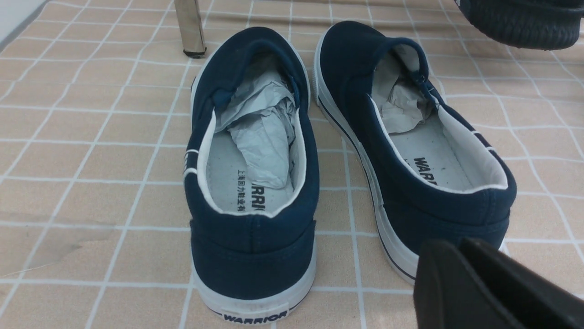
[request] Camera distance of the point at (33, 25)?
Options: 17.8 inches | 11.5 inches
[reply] 17.8 inches
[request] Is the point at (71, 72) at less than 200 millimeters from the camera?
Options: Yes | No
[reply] No
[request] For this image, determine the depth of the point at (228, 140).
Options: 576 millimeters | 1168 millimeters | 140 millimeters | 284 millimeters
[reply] 284 millimeters
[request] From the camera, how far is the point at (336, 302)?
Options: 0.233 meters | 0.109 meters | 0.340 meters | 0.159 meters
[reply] 0.233 meters
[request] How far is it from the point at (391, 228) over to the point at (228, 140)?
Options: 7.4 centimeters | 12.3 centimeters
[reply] 12.3 centimeters
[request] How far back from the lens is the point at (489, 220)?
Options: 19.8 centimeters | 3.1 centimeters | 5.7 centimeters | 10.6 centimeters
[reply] 19.8 centimeters
